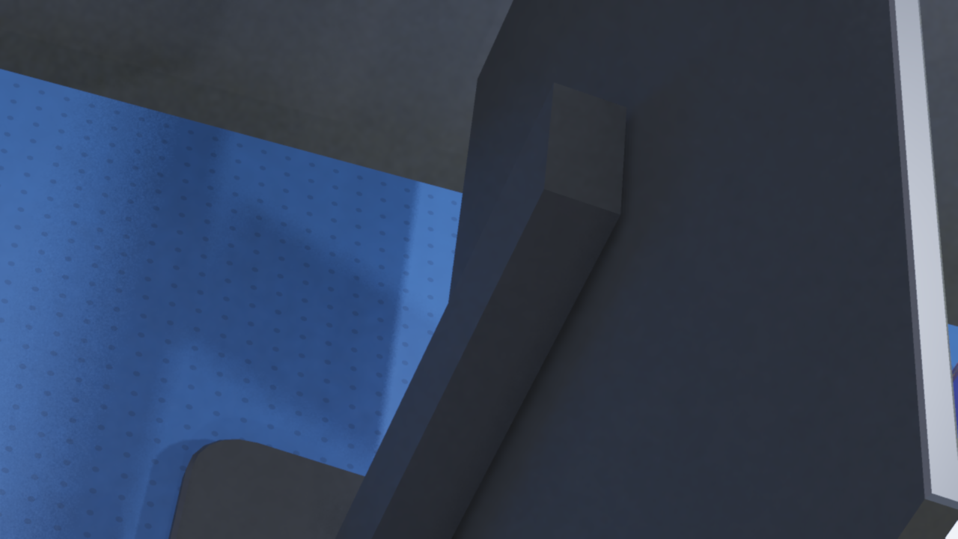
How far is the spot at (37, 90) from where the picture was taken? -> approximately 1206 mm
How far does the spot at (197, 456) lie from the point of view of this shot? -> approximately 1063 mm
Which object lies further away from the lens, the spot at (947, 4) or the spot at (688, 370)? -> the spot at (947, 4)
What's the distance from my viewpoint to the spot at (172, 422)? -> approximately 1085 mm
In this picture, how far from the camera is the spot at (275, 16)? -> approximately 1263 mm
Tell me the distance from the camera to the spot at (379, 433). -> approximately 1123 mm
